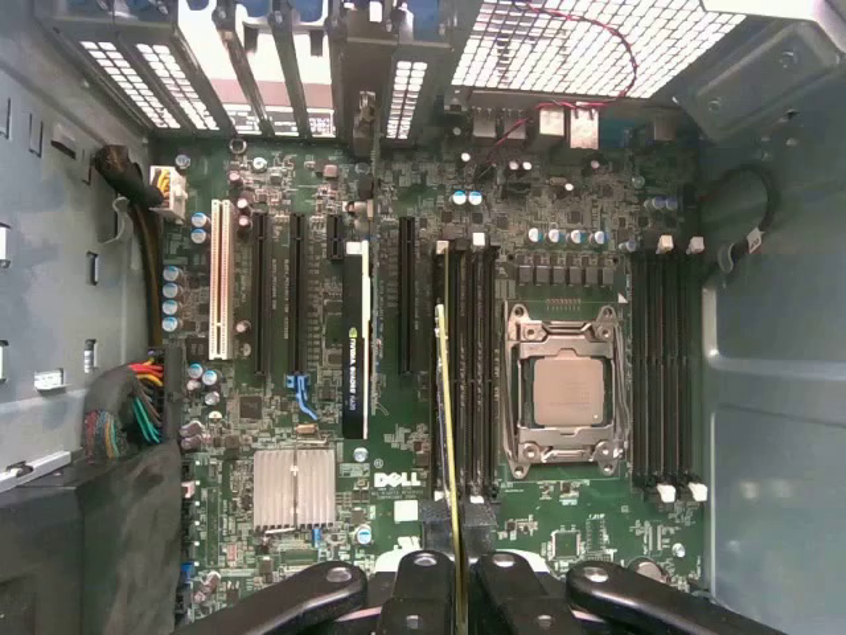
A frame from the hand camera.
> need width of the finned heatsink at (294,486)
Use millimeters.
44
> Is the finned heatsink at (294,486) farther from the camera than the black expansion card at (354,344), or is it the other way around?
finned heatsink
